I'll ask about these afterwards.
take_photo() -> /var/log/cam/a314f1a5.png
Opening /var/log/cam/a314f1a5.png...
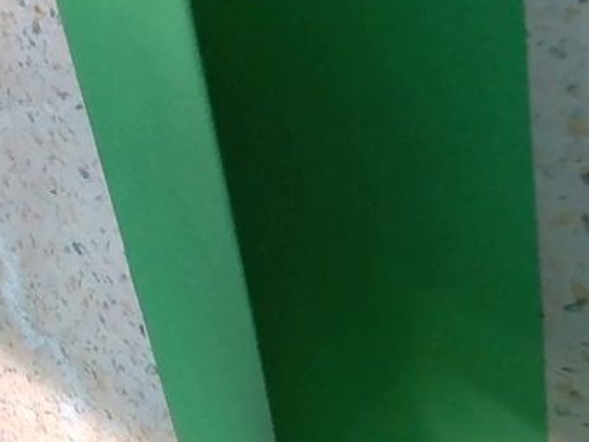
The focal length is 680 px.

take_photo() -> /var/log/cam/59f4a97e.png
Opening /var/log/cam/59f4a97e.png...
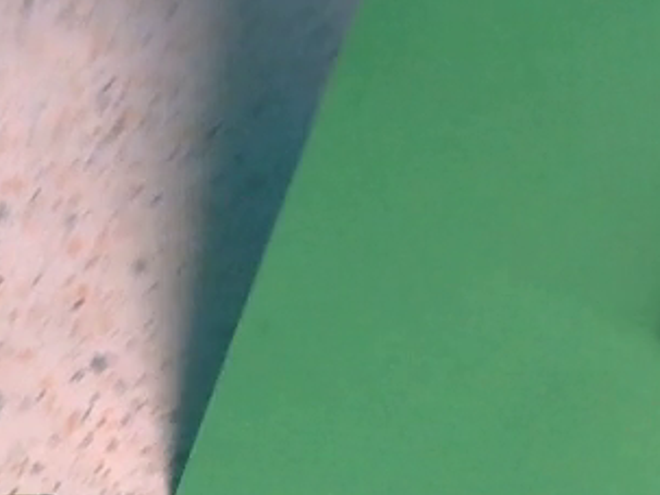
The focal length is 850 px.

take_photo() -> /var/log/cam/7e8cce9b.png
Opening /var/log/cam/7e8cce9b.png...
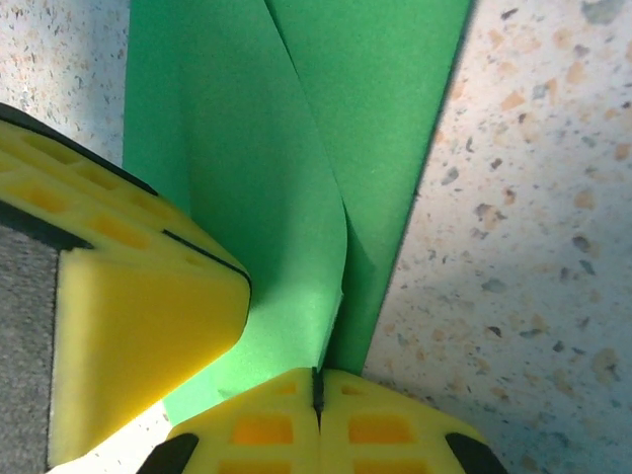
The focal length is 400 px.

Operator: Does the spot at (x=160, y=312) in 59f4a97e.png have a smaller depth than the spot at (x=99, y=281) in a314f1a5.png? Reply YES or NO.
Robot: NO.
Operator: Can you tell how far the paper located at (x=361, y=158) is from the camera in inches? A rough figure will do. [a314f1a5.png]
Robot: ~3 inches.
